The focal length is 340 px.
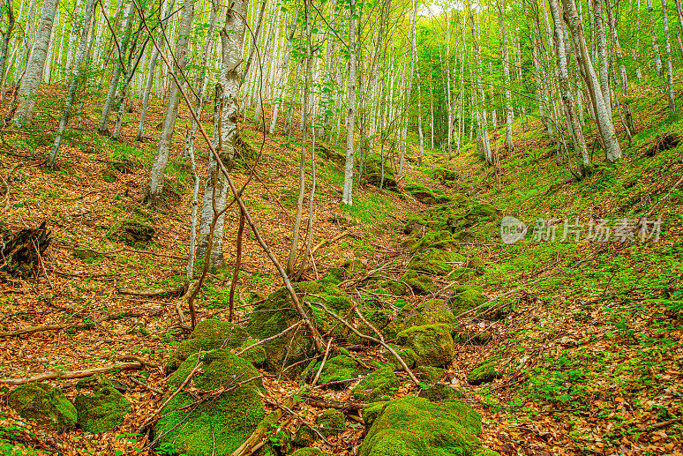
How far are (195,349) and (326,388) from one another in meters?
1.53

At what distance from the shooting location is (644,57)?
12.7 meters

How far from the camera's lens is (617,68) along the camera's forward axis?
1595 cm

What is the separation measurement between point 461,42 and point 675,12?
56.3ft

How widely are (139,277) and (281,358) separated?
3.48m

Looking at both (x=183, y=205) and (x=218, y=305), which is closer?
(x=218, y=305)

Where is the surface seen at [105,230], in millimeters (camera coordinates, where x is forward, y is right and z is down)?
(7070, -4826, 54)

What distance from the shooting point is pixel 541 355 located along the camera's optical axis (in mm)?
3688

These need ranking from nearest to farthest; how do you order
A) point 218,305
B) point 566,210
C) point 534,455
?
point 534,455
point 218,305
point 566,210

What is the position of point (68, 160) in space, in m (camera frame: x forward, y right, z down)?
(9.02, -7.12, -1.75)

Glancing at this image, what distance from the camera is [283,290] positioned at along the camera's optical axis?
15.7 ft

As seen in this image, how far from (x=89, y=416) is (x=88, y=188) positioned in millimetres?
7203

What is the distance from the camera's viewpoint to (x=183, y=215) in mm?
8977

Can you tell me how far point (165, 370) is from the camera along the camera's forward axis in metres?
3.65

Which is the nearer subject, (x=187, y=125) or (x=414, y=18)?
(x=187, y=125)

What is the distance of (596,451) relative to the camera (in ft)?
7.66

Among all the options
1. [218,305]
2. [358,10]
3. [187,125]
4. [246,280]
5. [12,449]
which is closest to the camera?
[12,449]

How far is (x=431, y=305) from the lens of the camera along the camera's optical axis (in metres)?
5.60

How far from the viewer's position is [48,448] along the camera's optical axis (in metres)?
2.31

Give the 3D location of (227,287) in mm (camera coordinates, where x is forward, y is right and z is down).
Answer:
(6308, -2089, 1082)

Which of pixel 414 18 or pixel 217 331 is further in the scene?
pixel 414 18

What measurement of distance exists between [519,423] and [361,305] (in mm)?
3167

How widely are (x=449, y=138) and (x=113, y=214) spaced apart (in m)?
25.4
